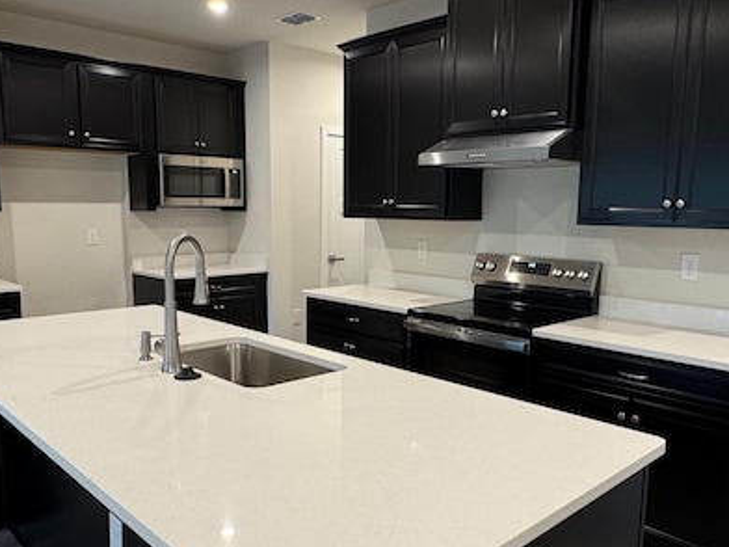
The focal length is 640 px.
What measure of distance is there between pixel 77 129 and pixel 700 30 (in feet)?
13.0

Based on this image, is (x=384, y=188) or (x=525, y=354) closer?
(x=525, y=354)

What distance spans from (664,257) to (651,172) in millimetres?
487

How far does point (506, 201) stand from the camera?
3.65 meters

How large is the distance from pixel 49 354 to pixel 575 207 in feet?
8.33

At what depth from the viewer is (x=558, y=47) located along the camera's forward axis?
2877 millimetres

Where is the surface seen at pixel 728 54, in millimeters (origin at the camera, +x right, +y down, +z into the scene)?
(1392, -834, 2446)

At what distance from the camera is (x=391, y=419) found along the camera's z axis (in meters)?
1.54

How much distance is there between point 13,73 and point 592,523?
449cm

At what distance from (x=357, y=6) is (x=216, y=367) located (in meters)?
2.93

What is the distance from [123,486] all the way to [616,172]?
2422mm

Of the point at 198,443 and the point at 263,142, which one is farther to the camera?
the point at 263,142

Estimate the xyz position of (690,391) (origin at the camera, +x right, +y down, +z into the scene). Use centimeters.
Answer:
(122, 44, 235)

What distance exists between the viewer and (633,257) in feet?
10.1

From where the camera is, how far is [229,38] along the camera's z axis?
5197mm

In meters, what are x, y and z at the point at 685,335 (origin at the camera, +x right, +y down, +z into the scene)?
(1.38, 0.27, 2.72)

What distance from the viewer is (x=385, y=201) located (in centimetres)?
395

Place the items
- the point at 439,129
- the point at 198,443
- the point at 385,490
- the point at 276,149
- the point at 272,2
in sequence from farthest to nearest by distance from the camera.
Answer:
1. the point at 276,149
2. the point at 272,2
3. the point at 439,129
4. the point at 198,443
5. the point at 385,490

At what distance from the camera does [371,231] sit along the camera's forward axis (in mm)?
4501

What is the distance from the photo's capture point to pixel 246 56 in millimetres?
5507

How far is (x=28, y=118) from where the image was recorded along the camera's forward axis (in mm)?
4360

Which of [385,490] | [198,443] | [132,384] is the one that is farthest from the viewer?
[132,384]

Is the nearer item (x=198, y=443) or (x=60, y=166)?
(x=198, y=443)
